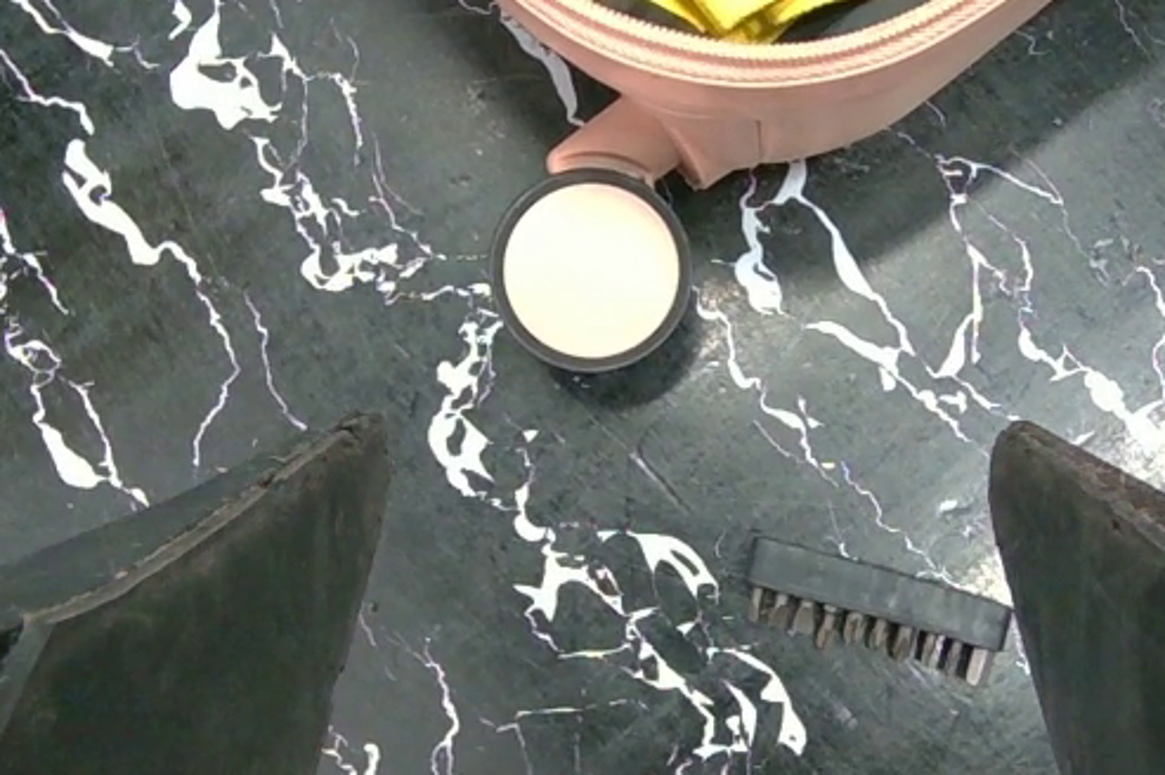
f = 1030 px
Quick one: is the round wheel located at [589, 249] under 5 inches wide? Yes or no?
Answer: Yes
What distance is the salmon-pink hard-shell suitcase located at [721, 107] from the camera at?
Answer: 9.0 inches
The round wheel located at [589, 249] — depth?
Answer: 10.6 inches
